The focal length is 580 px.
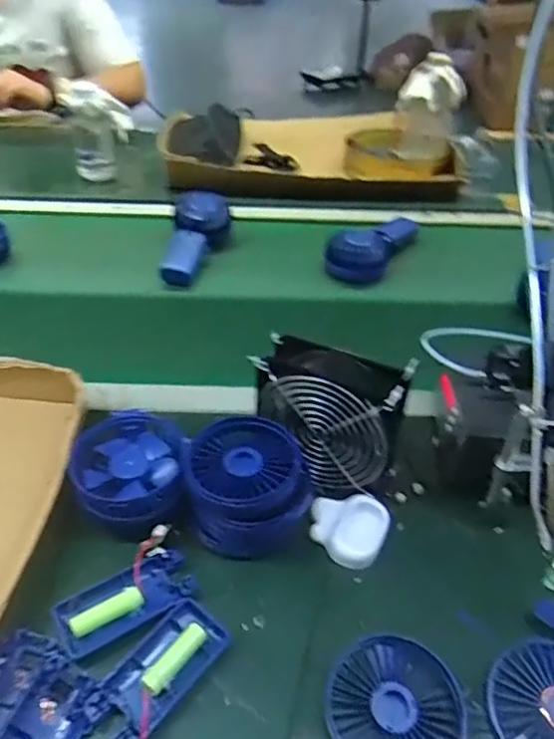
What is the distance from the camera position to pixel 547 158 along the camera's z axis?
1136mm

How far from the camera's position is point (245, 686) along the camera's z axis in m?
0.39

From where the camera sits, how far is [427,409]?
57.8cm

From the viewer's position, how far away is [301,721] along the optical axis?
37.1cm

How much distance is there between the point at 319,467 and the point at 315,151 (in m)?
0.75

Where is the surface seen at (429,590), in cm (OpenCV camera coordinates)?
(11.8, 17.0, 44.7)

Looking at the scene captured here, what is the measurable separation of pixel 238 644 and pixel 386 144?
2.887 feet

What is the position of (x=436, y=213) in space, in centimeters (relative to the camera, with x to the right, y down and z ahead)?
(25.5, -24.9, 92.6)

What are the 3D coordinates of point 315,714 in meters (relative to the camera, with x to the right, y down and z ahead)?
(0.025, 0.223, 0.374)

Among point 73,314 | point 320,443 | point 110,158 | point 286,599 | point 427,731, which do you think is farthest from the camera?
point 110,158

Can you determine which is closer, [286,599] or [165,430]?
[286,599]

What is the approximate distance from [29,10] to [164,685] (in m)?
1.25

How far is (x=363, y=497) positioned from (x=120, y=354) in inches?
17.37

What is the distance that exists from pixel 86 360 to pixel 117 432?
333 mm

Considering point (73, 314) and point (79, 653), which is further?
point (73, 314)

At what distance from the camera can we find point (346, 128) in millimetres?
1045

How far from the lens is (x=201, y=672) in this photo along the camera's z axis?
38.3 centimetres

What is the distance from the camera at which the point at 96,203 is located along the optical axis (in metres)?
0.90

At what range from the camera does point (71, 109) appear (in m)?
0.90

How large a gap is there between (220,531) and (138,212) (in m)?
0.56

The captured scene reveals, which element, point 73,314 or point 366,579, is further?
point 73,314

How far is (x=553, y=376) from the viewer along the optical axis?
36.1 cm

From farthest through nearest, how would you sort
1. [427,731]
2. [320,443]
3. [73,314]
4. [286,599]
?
[73,314] > [320,443] > [286,599] > [427,731]
